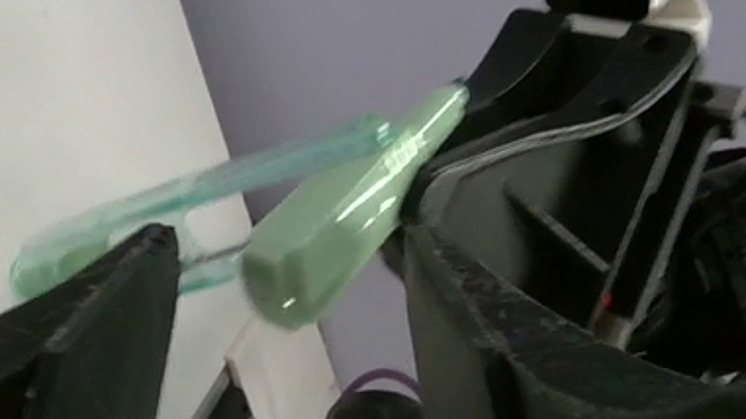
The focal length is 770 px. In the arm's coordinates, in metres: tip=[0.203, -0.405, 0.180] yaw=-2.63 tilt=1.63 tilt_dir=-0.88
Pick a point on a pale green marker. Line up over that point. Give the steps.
Pale green marker: pixel (320, 237)
Spot straight below the gripper: (288, 235)
Error right in the picture ≈ -0.001 m
Error up in the picture ≈ -0.004 m
Picture right, in the arm's axes = (cos(yaw), sin(yaw)) = (cos(-2.63), sin(-2.63)) = (-0.872, -0.490)
Picture up, in the arm's axes = (-sin(yaw), cos(yaw)) = (0.490, -0.872)
Move = error right × picture right + error up × picture up = -0.001 × (-0.872, -0.490) + (-0.004) × (0.490, -0.872) = (-0.001, 0.004) m
New position = tip + move = (0.203, -0.405) + (-0.001, 0.004) = (0.202, -0.401) m
Distance to move = √((-0.001)² + 0.004²) = 0.004 m
Lined up to begin with (within 0.02 m)? 0.004 < 0.02, so yes
